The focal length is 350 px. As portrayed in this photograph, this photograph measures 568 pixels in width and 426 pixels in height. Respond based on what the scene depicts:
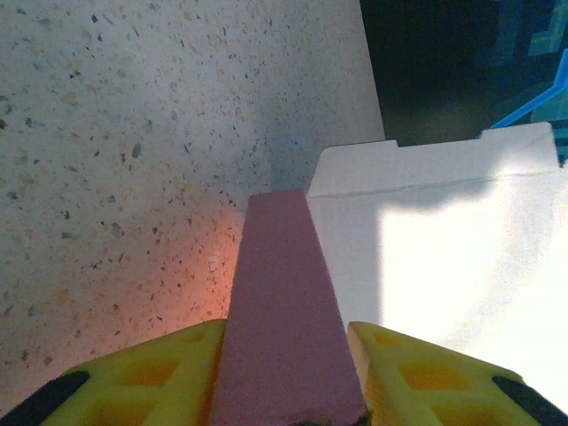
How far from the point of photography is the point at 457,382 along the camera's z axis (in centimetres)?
6.3

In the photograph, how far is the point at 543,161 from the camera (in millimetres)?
167

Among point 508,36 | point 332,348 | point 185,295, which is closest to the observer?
point 332,348

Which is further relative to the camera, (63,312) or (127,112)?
(127,112)

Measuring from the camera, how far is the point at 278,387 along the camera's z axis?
0.06 meters

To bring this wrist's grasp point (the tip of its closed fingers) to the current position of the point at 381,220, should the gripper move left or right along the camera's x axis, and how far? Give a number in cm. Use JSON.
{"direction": "right", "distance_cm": 4.9}

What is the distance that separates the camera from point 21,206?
8.7 cm

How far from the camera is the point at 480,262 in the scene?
18.6cm

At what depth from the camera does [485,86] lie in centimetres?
51.6

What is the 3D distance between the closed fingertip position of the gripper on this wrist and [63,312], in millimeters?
64

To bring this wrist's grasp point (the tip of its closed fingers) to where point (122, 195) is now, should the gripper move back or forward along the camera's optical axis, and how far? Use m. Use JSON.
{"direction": "forward", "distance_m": 0.022}

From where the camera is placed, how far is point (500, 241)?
18.2cm

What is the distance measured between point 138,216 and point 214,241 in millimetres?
47

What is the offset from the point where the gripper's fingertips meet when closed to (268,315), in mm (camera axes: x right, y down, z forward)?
(-5, -10, -12)

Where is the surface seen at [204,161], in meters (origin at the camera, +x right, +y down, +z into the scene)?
(-0.036, -0.023, 0.156)

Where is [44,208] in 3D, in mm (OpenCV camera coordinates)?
(-65, -1, 93)

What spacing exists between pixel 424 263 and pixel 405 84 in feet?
1.44

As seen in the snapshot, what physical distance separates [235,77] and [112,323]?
0.13m

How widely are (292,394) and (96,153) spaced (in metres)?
0.09

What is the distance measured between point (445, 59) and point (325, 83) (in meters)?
0.28

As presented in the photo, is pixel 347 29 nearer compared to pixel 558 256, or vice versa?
pixel 558 256

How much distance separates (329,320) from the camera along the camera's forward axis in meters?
0.08

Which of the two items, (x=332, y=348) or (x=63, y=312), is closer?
(x=332, y=348)

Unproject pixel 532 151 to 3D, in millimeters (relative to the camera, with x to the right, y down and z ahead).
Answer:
(122, -30, 168)

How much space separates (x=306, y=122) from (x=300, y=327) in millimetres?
219

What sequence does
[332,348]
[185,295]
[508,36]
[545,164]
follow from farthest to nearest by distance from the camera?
1. [508,36]
2. [545,164]
3. [185,295]
4. [332,348]

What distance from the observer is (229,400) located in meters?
0.06
